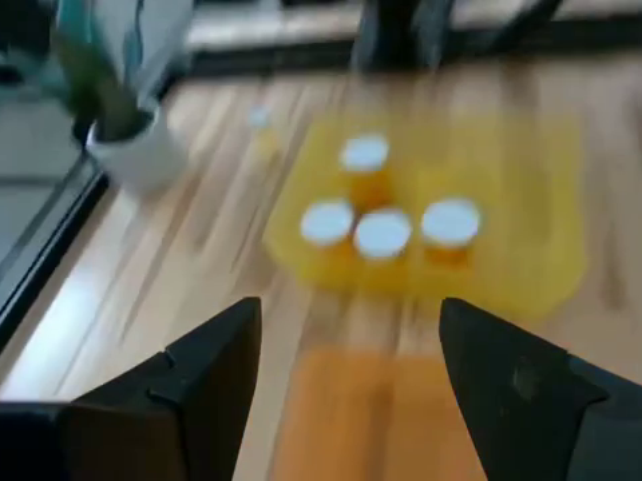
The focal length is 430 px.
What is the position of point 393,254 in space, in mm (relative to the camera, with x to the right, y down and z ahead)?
(59, 11, 349)

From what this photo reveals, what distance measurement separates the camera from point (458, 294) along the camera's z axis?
351mm

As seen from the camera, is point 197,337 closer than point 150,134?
Yes

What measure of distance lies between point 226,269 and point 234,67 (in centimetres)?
38.4

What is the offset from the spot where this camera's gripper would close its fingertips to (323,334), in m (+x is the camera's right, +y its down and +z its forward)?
(-0.008, 0.065, 0.283)

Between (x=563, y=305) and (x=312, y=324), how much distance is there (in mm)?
218

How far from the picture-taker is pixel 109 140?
1.720ft

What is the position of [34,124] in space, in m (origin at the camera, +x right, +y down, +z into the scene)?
(-1.709, -0.689, 2.555)

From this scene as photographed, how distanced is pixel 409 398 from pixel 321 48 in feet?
1.763

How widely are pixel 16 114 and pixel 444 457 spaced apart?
3.239 meters

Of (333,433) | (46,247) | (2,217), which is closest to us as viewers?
(333,433)

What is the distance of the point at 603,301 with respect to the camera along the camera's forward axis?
1.182 feet

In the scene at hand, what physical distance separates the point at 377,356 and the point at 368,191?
161 millimetres

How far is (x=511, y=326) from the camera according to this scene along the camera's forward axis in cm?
8.8

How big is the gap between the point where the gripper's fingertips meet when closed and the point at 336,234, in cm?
26.2

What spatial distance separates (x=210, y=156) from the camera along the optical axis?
1.911ft

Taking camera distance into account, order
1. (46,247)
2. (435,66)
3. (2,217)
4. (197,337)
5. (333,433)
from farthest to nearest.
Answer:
(2,217) → (435,66) → (46,247) → (333,433) → (197,337)

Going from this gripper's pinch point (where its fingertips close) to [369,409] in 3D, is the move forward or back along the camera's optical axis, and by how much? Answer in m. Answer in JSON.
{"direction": "forward", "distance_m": 0.236}

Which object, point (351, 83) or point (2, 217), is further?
point (2, 217)

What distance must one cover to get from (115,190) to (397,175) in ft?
1.226

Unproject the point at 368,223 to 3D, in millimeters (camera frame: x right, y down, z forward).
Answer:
(40, -14, 370)

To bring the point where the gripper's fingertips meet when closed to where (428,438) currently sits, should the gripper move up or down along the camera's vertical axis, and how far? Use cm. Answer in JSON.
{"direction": "down", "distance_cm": 12.9}

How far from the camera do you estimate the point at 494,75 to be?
57.3 centimetres

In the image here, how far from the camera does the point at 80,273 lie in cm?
49.8

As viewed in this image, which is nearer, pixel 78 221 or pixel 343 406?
pixel 343 406

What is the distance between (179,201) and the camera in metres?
0.541

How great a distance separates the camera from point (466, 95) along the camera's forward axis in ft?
1.828
